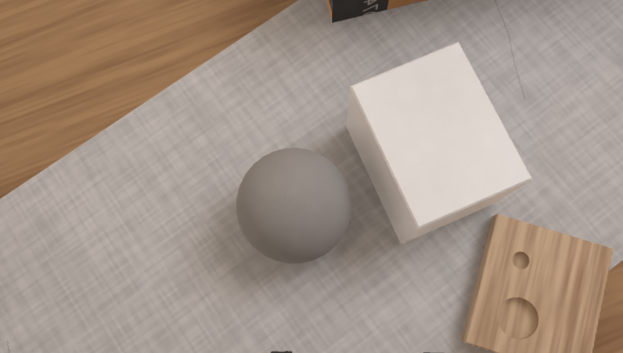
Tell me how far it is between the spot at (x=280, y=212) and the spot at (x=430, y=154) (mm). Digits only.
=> 70
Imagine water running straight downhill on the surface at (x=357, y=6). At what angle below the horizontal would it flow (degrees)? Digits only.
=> 90
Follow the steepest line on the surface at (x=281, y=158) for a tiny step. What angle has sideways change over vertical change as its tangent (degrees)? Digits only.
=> 47
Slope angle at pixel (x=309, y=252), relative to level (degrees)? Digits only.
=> 66
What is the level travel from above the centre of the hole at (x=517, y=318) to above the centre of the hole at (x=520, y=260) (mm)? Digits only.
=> 28
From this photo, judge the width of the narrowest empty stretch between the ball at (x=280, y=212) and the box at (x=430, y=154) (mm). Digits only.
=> 16
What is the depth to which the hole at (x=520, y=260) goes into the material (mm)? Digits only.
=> 3
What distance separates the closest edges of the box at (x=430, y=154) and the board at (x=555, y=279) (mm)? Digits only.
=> 6
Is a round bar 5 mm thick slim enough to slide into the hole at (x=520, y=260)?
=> yes
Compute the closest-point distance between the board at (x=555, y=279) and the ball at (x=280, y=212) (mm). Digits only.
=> 72
